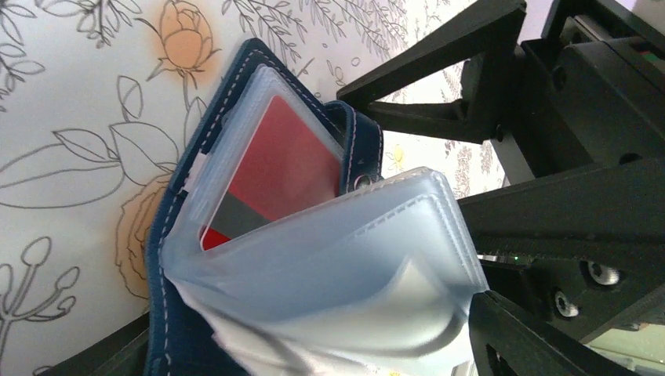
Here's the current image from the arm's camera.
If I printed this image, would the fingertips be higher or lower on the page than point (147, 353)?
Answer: Higher.
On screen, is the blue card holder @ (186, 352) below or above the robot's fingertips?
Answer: Below.
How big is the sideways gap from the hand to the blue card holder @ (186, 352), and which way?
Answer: 37 mm left.
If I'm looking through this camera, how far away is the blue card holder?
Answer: 80 mm.
